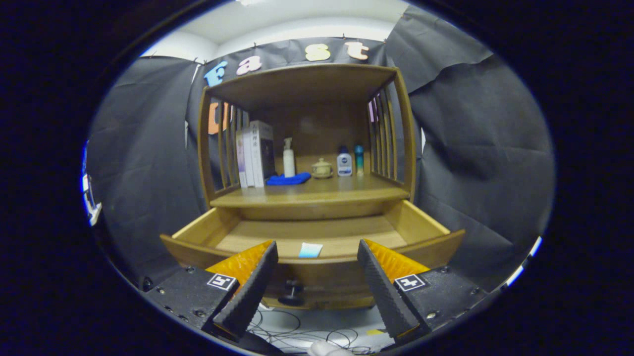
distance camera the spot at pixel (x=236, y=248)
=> 31 cm
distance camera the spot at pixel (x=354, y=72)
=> 33 cm
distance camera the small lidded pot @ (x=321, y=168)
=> 62 cm
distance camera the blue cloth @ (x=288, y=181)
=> 56 cm
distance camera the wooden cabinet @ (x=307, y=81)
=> 39 cm
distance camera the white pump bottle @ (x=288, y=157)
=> 64 cm
